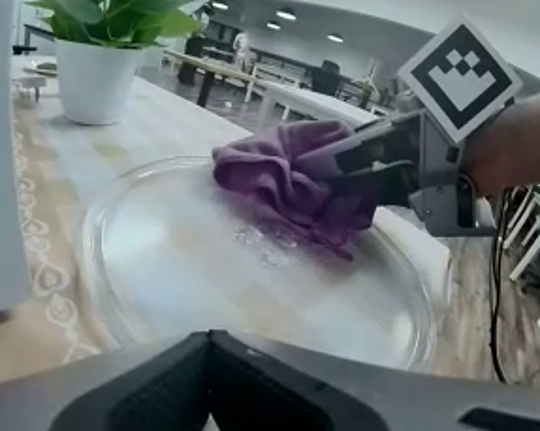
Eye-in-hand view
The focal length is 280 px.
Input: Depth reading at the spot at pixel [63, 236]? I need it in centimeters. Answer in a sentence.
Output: From the viewpoint of this photo, the spot at pixel [63, 236] is 14.0cm away.
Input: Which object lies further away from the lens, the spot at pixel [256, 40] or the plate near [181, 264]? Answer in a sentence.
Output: Between the spot at pixel [256, 40] and the plate near [181, 264], the object deeper in the scene is the spot at pixel [256, 40].
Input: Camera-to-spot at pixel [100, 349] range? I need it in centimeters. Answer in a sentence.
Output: From the lens, the spot at pixel [100, 349] is about 10.0cm away.
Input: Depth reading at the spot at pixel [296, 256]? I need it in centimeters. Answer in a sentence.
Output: The spot at pixel [296, 256] appears at a camera distance of 21.3cm.
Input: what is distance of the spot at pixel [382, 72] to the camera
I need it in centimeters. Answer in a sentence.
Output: From the viewpoint of this photo, the spot at pixel [382, 72] is 433.7cm away.
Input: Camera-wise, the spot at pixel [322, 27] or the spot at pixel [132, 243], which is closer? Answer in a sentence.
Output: Looking at the spot at pixel [322, 27] and the spot at pixel [132, 243], what sits nearer the lens is the spot at pixel [132, 243].
